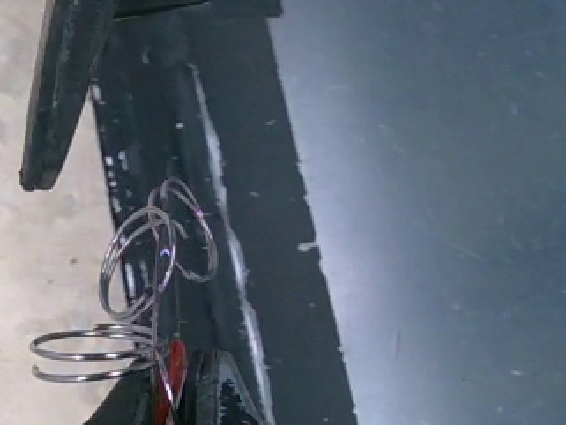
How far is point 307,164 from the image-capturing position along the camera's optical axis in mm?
452

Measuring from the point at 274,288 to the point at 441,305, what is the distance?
10.0 cm

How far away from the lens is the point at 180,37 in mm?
457

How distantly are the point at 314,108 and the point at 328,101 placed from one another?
1.0 cm

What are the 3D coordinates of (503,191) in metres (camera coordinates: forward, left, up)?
(0.475, -0.134, 0.013)

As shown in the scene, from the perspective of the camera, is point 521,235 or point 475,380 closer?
point 475,380

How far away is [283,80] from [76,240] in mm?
156

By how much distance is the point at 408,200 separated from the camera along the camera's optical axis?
46.0cm

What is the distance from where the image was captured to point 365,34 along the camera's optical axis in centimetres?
48.3

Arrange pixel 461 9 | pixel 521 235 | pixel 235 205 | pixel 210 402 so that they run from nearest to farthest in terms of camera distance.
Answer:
1. pixel 210 402
2. pixel 235 205
3. pixel 521 235
4. pixel 461 9

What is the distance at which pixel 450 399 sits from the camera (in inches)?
17.10

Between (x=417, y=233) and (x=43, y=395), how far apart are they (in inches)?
9.14

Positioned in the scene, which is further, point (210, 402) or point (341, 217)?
point (341, 217)

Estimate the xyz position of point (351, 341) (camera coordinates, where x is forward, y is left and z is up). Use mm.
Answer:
(431, -38, -73)

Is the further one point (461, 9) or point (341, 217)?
point (461, 9)

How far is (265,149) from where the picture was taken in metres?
0.45

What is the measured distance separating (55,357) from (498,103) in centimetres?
31.0

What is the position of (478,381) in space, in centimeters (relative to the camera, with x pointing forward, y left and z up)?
(44.1, -11.2, -9.7)

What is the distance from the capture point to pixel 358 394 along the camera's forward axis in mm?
424

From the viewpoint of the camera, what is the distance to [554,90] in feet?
1.65

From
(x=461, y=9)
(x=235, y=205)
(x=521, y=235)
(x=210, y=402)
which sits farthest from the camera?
(x=461, y=9)

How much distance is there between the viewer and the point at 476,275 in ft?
1.50
